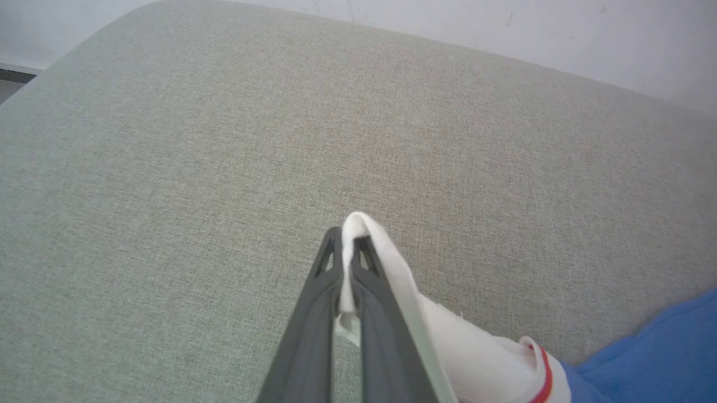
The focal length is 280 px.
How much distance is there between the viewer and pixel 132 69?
0.256m

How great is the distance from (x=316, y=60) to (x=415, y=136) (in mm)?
141

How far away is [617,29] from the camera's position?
0.416 metres

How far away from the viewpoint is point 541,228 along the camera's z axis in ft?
0.600

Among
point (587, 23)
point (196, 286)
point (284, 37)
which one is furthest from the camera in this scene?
point (587, 23)

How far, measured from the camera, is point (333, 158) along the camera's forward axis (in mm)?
203

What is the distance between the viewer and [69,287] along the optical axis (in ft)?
0.488

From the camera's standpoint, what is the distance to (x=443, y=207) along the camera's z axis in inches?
7.36

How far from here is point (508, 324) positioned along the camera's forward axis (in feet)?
0.502

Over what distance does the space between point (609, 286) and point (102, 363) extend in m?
0.289

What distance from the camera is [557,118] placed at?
0.832 ft

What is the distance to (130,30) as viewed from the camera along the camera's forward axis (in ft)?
0.991

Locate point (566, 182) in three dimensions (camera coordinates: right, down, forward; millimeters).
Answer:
(160, -8, 207)

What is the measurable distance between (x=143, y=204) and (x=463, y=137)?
0.236 metres

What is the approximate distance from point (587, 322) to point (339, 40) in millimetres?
336

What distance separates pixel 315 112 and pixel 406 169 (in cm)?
9.2

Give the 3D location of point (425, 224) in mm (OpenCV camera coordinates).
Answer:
(45, 20, 179)

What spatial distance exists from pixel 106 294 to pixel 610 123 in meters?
0.418

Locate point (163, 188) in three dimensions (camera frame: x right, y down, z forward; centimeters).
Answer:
(-12.7, -0.3, 18.1)

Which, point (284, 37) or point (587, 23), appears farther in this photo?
point (587, 23)

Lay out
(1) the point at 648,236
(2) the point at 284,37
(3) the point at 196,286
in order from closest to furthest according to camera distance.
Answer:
1. (3) the point at 196,286
2. (1) the point at 648,236
3. (2) the point at 284,37

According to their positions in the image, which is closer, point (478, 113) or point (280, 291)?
point (280, 291)

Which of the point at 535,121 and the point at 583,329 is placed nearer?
the point at 583,329
